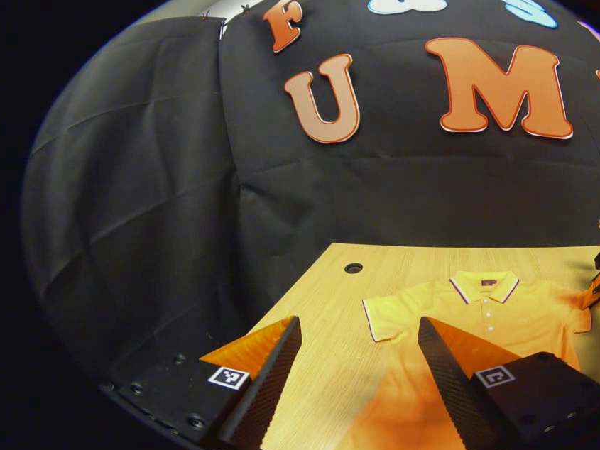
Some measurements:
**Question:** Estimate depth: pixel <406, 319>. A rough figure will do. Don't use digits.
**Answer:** forty centimetres

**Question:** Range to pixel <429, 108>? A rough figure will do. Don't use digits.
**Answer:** forty-four centimetres

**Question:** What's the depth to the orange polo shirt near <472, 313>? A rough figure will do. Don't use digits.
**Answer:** thirty-four centimetres

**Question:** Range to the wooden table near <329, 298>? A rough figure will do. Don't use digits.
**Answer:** fifty-four centimetres

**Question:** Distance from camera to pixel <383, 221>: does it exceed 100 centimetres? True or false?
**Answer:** false

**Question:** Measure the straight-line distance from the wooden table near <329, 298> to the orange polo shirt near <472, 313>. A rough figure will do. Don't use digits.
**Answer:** thirty-four centimetres

